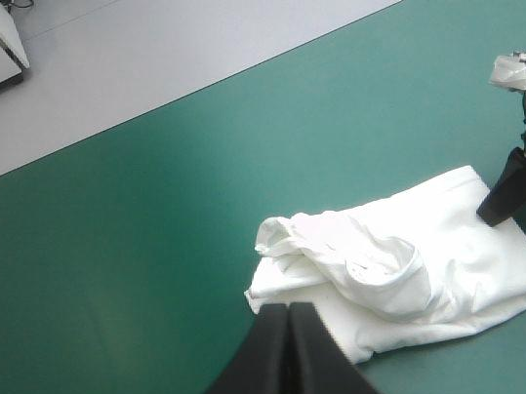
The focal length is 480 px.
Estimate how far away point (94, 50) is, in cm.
206.1
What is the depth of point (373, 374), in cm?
44.9
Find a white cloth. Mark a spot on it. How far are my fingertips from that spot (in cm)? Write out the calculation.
Where the fingertips would meet: at (291, 336), depth ≈ 12.0 cm
White cloth: at (393, 297), depth ≈ 41.8 cm
Ahead = object depth - fingertip depth = 41.8 - 12.0 = 29.8 cm
Right of the fingertips ≈ 9.3 cm
Down from the fingertips ≈ 4.5 cm
Total distance = √(ahead² + right² + down²) = √(29.8² + 9.3² + 4.5²) = 31.5 cm
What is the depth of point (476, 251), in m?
0.485
